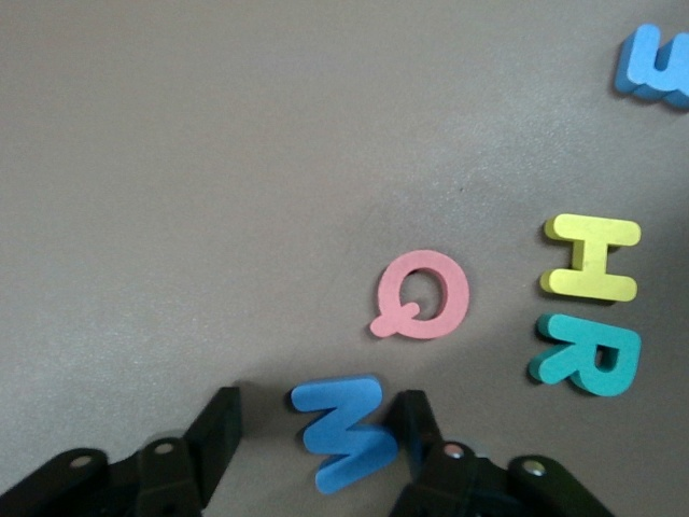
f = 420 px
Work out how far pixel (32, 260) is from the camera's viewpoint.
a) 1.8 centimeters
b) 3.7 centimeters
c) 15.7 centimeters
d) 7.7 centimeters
c
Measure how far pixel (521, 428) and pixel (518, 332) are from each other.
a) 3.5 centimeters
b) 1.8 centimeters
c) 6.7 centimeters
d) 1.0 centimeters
a
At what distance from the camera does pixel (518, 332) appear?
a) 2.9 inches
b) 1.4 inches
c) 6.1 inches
c
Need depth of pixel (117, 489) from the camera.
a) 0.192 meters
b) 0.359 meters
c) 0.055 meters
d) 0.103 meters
d
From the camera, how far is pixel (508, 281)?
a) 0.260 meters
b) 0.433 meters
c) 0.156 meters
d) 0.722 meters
c
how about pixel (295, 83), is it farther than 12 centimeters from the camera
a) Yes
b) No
a
